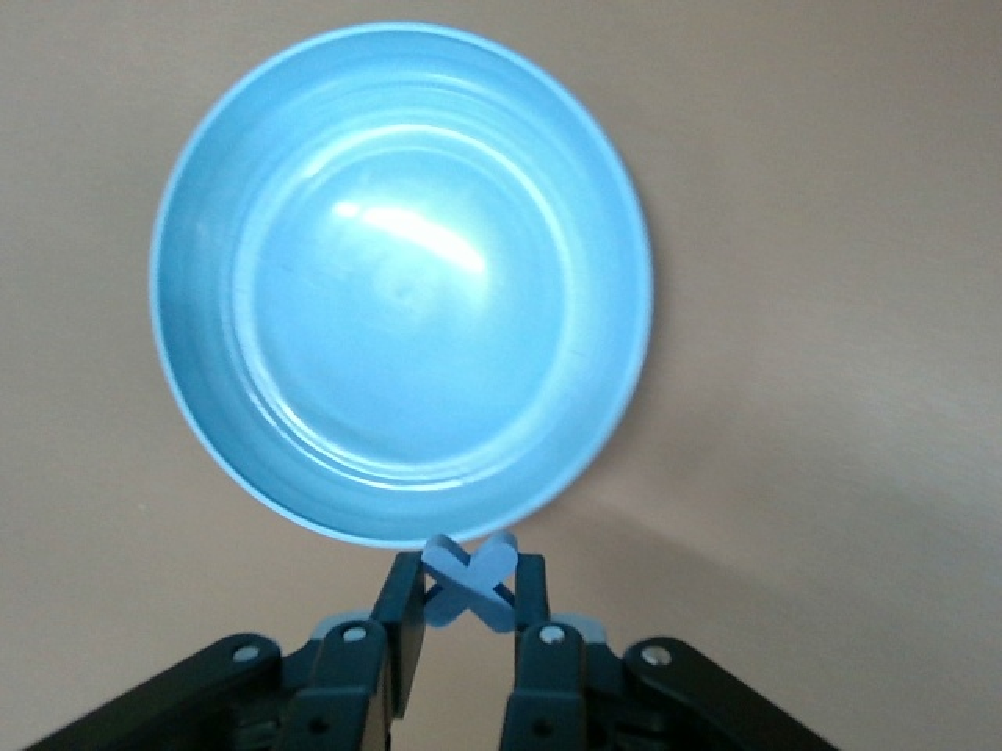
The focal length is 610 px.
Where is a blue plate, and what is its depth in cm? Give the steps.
Pixel: (401, 274)
Edges: (153, 324), (646, 244)
Size in the image = √((646 - 153)² + (324 - 244)²) = 499 px
Actual size ≈ 19.7 cm
Depth = focal length · actual size / size in the image = 610 · 19.7 / 499 = 24.1 cm
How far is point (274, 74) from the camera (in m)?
0.231
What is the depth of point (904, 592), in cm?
23.7
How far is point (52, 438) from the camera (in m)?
0.292
